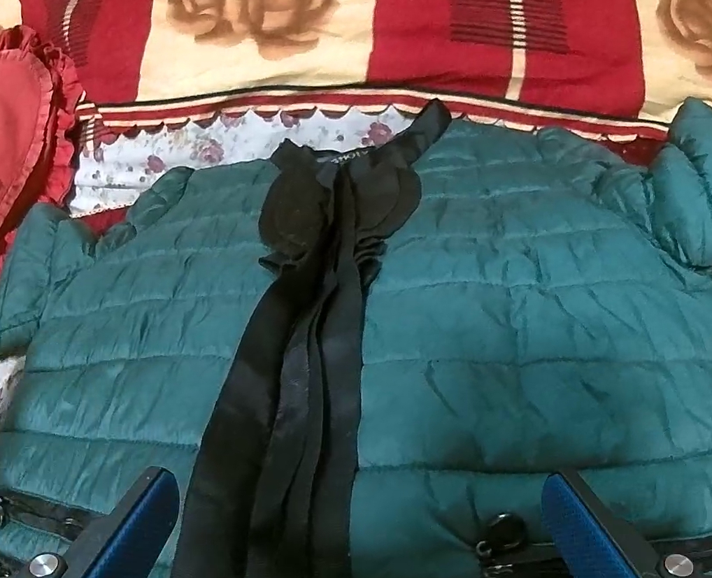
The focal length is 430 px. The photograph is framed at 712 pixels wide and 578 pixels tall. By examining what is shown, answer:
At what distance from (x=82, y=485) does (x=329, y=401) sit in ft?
0.44

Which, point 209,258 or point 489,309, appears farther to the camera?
point 209,258

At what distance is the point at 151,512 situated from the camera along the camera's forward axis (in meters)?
0.09

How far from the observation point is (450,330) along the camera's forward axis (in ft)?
0.62

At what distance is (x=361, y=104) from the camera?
40.4cm

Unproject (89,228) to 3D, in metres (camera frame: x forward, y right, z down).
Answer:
(0.332, -0.236, -0.061)

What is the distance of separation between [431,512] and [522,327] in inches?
3.66

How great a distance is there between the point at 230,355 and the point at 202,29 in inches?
16.02

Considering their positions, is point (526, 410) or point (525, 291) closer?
point (526, 410)

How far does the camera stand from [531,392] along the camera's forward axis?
0.16 meters

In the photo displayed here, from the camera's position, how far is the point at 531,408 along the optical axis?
0.500 feet

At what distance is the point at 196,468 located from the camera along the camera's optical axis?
147 mm

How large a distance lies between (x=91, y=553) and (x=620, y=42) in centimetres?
52.4

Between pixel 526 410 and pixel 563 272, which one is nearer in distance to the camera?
pixel 526 410

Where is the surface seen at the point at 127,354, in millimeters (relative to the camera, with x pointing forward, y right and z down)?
(219, -129, 34)

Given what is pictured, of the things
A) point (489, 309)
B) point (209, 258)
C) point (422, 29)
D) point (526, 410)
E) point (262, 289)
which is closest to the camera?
point (526, 410)

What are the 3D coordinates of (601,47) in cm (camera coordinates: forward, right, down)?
(33.9, 24.4, -25.6)

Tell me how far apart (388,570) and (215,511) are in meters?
0.07

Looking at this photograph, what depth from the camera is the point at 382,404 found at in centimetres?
16.7

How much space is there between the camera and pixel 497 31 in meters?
0.36

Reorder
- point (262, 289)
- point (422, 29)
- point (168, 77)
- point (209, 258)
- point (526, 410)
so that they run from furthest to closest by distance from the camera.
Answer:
point (168, 77), point (422, 29), point (209, 258), point (262, 289), point (526, 410)

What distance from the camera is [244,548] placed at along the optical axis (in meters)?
0.14

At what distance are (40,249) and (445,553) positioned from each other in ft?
1.26
